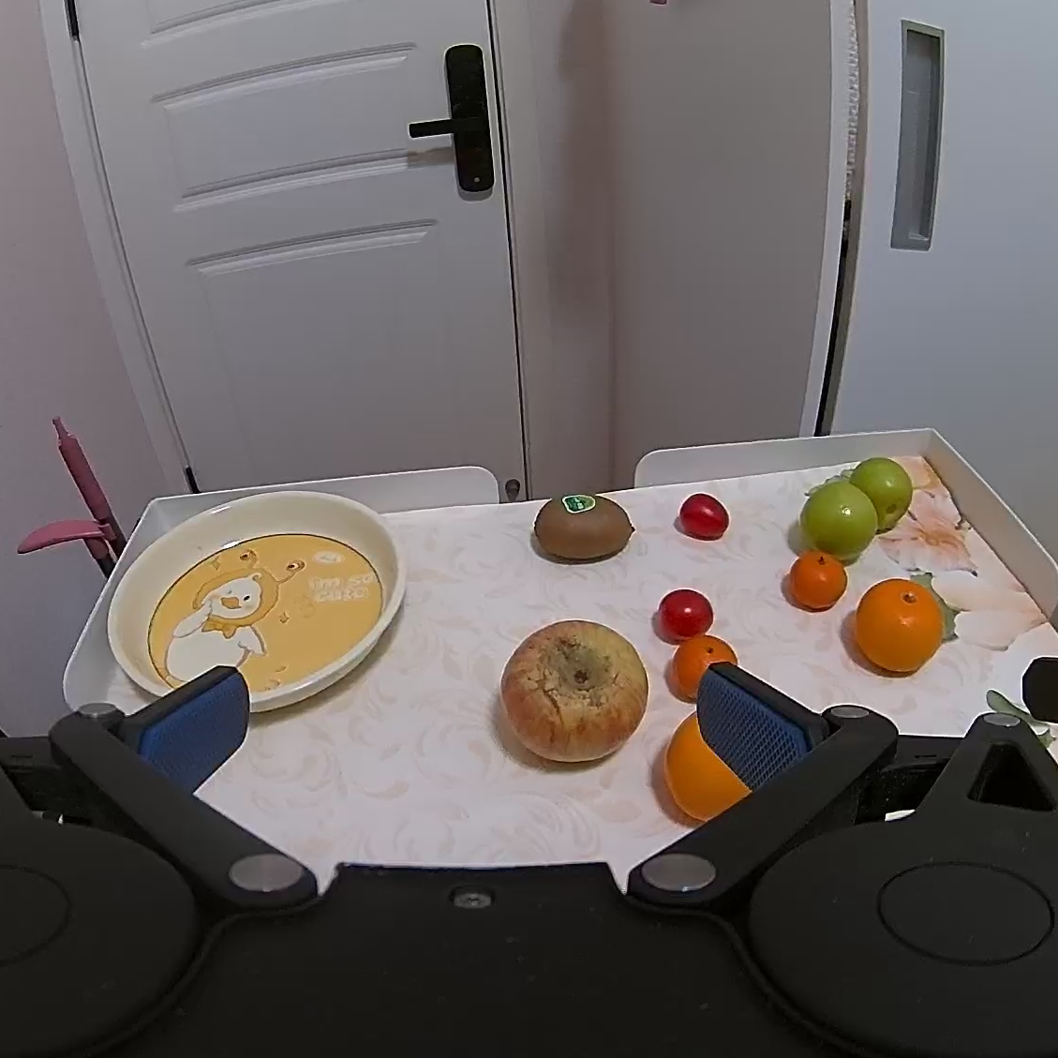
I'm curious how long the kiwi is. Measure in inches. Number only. 2.6
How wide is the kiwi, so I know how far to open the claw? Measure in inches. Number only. 1.7
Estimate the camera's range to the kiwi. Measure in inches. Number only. 17.6
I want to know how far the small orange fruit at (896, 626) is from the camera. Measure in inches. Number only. 13.3
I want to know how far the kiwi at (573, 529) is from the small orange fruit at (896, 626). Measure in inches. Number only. 8.3
